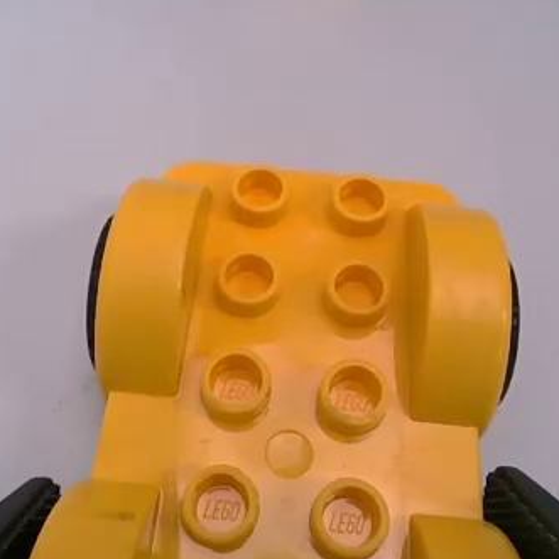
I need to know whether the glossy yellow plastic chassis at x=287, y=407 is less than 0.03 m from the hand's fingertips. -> Yep
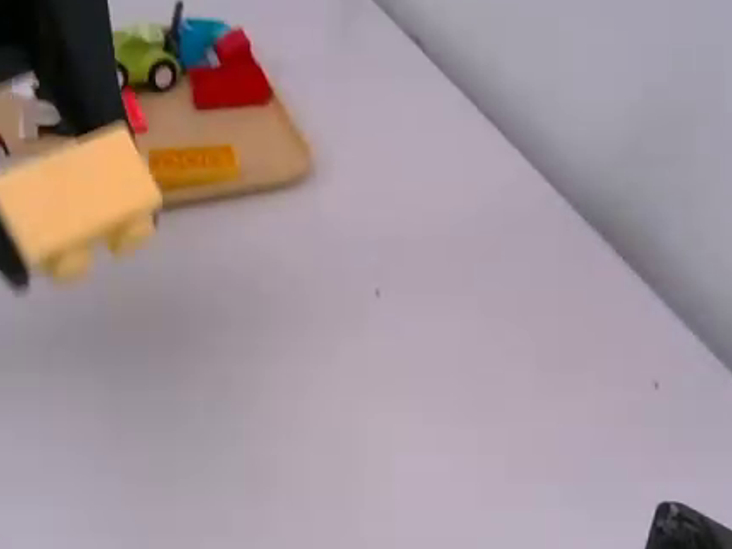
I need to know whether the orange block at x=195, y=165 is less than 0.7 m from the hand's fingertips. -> Yep
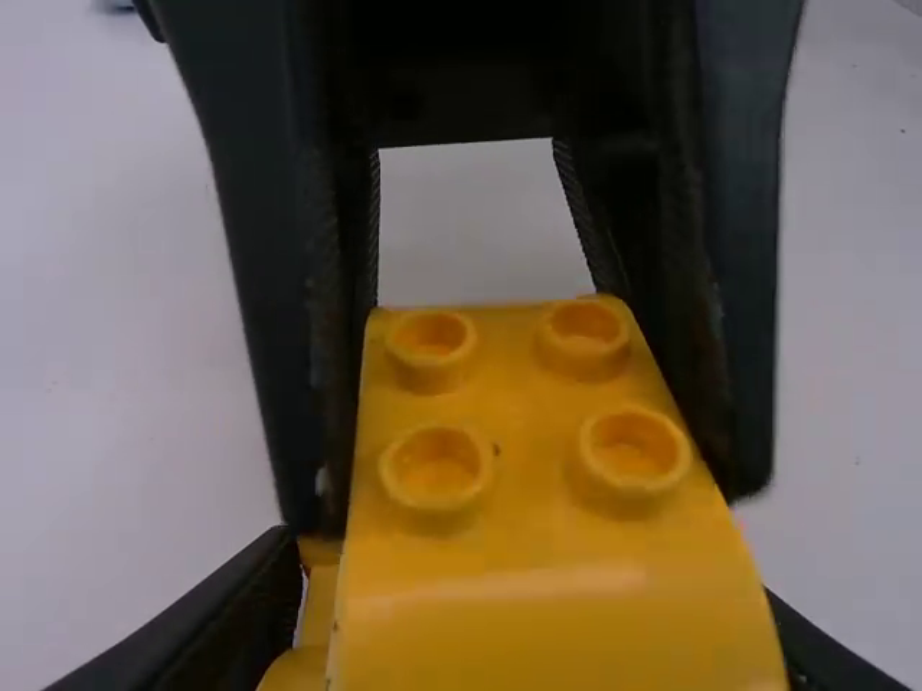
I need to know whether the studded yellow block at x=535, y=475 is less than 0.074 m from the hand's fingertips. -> Yep
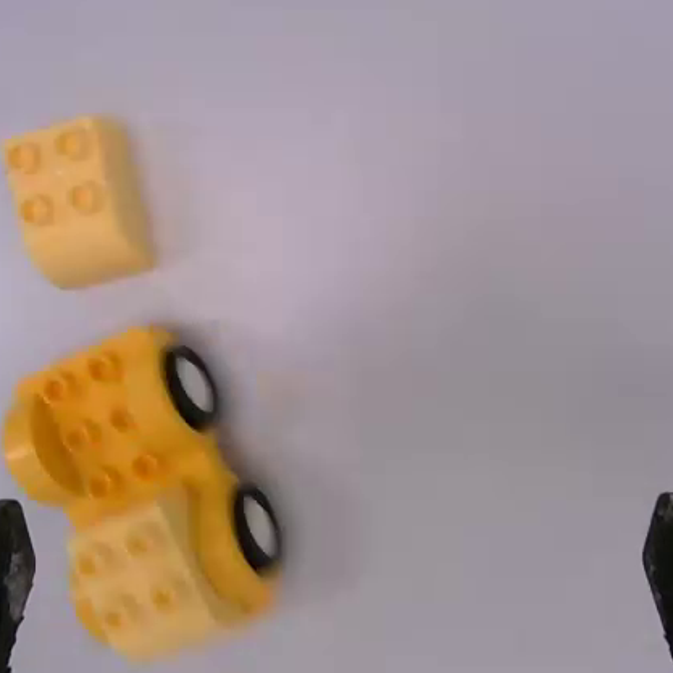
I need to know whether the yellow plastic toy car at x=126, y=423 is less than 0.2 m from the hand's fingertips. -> Yep
